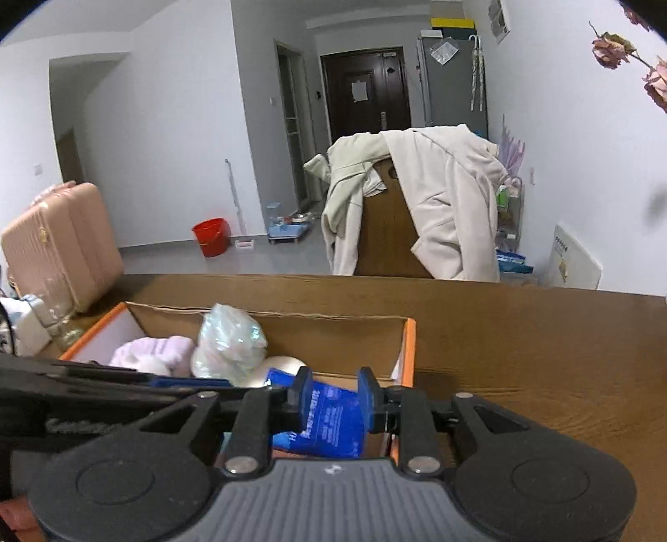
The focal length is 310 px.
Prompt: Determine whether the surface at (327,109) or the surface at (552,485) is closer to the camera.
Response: The surface at (552,485) is the nearer one.

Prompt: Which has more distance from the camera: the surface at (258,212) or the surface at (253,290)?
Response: The surface at (258,212) is the more distant one.

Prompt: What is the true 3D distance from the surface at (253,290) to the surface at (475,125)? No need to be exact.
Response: About 9 feet apart.

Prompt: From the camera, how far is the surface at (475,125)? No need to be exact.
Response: Roughly 7 feet.

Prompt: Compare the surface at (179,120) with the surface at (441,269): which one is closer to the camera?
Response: It's the surface at (441,269).

